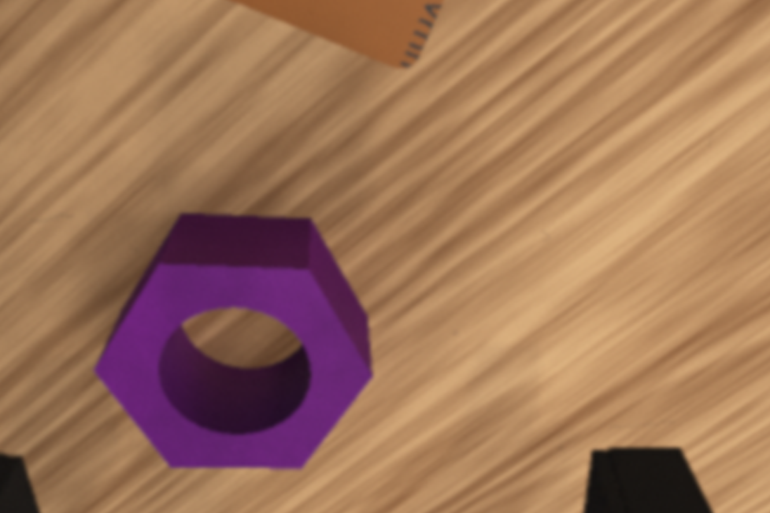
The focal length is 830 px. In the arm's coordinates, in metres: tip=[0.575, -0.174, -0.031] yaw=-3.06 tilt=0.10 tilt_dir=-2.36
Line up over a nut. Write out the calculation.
Nut: pixel (220, 395)
Going straight down, the gripper lands at: (316, 362)
Gap right in the picture ≈ -0.018 m
Gap up in the picture ≈ -0.013 m
Picture right, in the arm's axes = (cos(yaw), sin(yaw)) = (cos(-3.06), sin(-3.06)) = (-0.997, -0.082)
Picture up, in the arm's axes = (-sin(yaw), cos(yaw)) = (0.082, -0.997)
Move = gap right * picture right + gap up * picture up = -0.018 * (-0.997, -0.082) + (-0.013) * (0.082, -0.997) = (0.017, 0.014) m
Goal = tip + move = (0.575, -0.174) + (0.017, 0.014) = (0.592, -0.160) m
Distance to move = sqrt(0.017^2 + 0.014^2) = 0.022 m
Lined up to begin with (within 0.02 m)? 0.022 >= 0.02, so no
